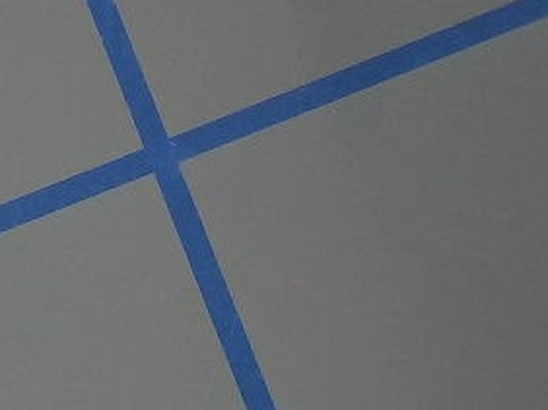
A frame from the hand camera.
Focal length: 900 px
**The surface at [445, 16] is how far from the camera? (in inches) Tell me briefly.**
Looks like 13.9 in.

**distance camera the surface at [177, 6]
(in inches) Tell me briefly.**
Looks like 13.6 in.

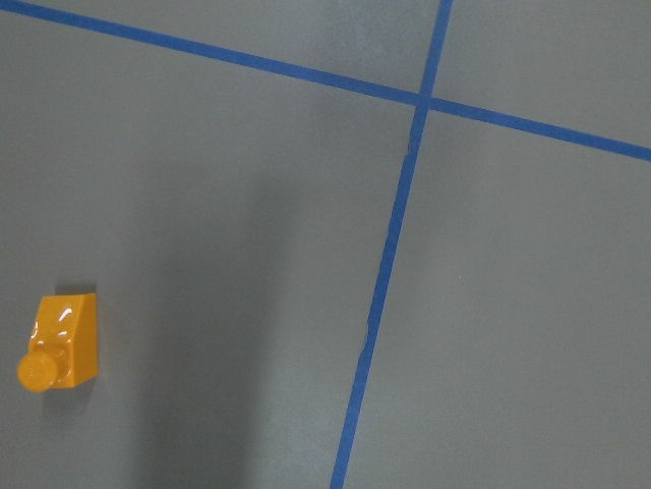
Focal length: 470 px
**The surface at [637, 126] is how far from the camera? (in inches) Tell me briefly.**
Looks like 15.0 in.

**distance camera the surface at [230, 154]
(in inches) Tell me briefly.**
Looks like 14.5 in.

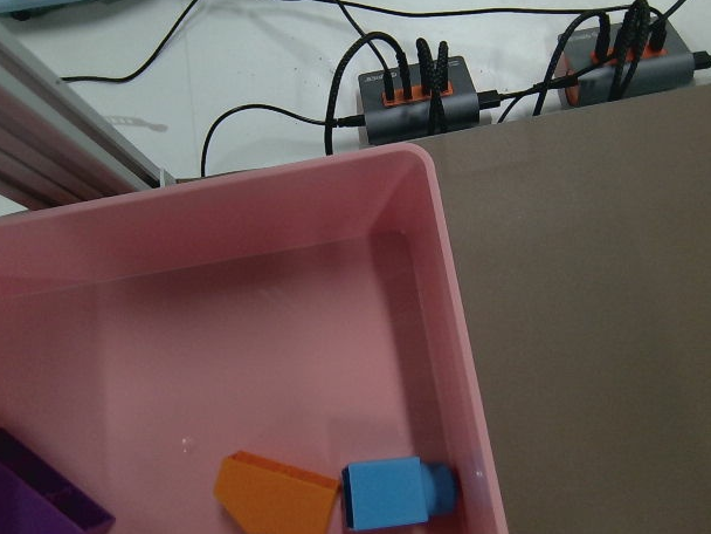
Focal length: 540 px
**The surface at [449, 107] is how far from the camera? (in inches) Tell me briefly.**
Looks like 17.3 in.

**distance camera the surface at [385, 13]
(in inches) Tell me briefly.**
Looks like 20.0 in.

